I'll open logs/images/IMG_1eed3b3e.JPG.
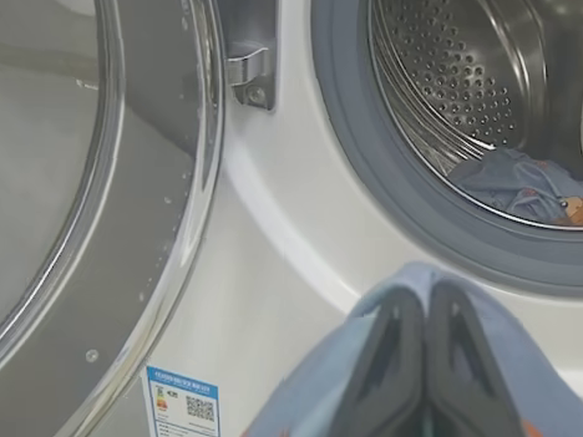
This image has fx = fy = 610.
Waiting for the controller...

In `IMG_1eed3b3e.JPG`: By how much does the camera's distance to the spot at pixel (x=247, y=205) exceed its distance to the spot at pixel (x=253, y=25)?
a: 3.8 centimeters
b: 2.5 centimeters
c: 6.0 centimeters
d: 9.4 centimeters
c: 6.0 centimeters
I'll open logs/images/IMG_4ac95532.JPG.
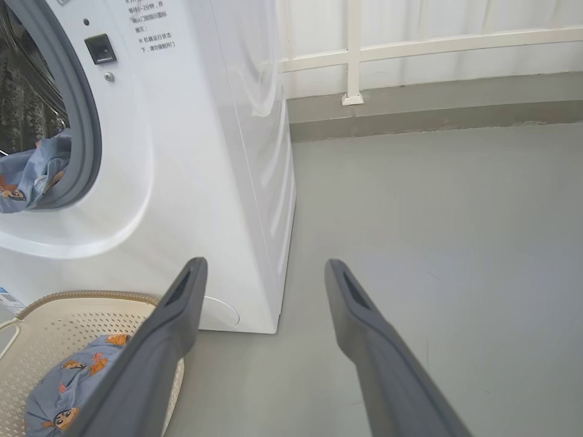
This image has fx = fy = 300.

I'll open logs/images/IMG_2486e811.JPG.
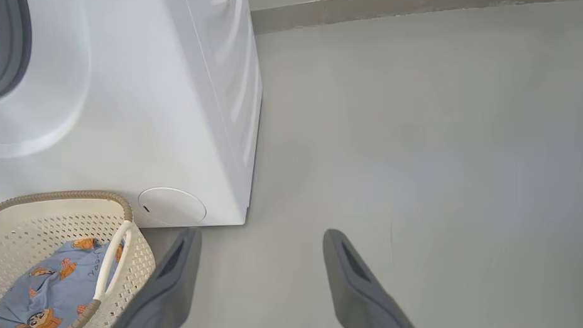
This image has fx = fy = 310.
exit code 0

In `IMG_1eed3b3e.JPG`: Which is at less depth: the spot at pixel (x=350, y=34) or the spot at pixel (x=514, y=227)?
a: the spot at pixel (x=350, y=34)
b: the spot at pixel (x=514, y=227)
a: the spot at pixel (x=350, y=34)
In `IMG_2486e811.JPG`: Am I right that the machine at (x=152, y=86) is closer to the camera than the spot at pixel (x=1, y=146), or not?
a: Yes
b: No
a: Yes
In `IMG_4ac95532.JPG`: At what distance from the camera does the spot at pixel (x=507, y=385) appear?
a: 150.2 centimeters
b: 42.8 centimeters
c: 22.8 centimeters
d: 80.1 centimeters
b: 42.8 centimeters
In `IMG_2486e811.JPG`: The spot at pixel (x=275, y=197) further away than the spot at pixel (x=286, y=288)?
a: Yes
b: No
a: Yes
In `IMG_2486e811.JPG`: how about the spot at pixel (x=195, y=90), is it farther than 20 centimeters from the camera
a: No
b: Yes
b: Yes
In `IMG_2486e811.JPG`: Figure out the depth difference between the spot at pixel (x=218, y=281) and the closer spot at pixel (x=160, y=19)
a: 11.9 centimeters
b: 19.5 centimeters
b: 19.5 centimeters
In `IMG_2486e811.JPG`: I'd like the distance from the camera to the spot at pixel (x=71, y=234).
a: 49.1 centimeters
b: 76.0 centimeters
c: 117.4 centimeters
a: 49.1 centimeters
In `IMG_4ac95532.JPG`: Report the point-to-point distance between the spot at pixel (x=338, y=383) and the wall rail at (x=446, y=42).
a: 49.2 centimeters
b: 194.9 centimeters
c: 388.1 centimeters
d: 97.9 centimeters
d: 97.9 centimeters
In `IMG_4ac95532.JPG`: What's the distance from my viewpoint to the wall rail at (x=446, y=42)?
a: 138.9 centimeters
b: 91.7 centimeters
b: 91.7 centimeters
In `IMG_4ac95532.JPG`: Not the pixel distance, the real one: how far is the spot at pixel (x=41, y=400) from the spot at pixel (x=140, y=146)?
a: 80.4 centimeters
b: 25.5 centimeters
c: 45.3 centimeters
c: 45.3 centimeters
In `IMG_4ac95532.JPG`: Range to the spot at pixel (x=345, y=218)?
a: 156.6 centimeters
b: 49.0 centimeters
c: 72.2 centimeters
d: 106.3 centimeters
c: 72.2 centimeters
